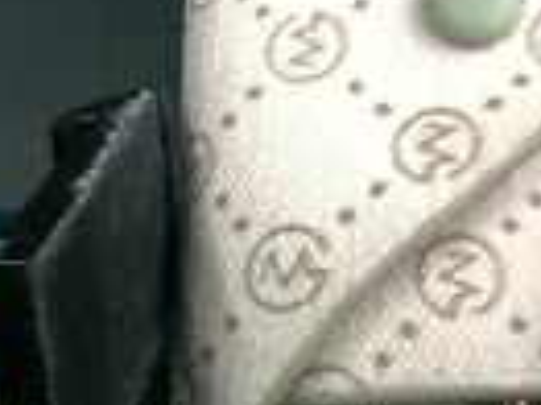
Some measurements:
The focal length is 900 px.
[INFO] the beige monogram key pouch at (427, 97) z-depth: 0.08 metres
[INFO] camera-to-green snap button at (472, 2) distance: 0.08 metres
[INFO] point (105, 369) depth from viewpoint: 0.08 metres
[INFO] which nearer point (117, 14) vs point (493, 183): Point (493, 183)
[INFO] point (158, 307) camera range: 0.09 metres
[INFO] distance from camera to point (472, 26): 0.08 metres
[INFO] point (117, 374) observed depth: 0.08 metres
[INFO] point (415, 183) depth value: 0.08 metres
